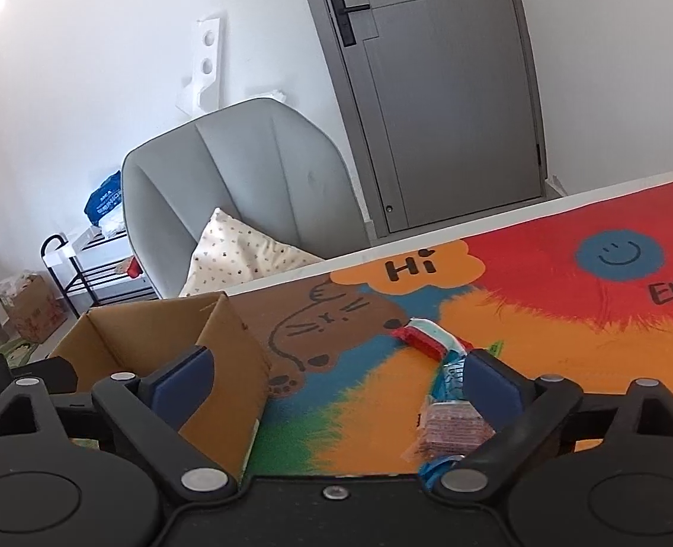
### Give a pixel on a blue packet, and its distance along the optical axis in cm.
(451, 380), 28.6 cm

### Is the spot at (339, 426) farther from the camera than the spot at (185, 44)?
No.

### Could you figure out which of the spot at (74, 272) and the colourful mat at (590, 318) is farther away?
The spot at (74, 272).

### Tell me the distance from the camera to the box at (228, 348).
~28.3 cm.

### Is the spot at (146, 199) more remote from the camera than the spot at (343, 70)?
No.

